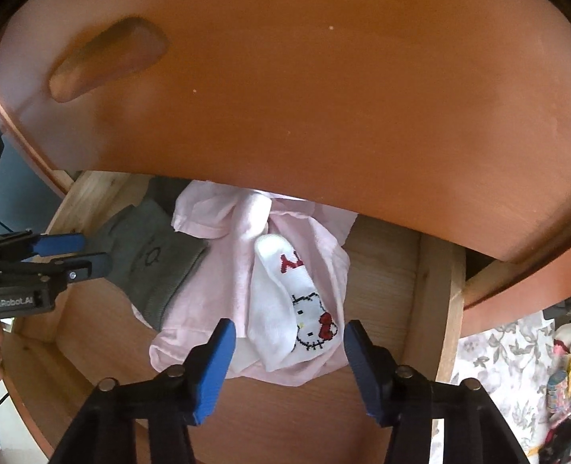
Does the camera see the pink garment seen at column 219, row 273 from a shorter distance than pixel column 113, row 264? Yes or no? yes
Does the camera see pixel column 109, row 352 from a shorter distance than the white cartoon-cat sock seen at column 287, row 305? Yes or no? no
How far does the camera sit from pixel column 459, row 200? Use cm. Looking through the camera, pixel column 459, row 200 is about 6.6 centimeters away.
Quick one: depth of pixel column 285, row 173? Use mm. Pixel column 285, row 173 sits 89 millimeters from the camera.
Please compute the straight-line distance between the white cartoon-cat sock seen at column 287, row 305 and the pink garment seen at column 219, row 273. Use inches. The 3D distance between the white cartoon-cat sock seen at column 287, row 305 and the pink garment seen at column 219, row 273 comes to 2.2 inches.
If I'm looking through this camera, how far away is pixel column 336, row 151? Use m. Relative to the camera, pixel column 336, row 151 sits at a depth of 0.072 meters.
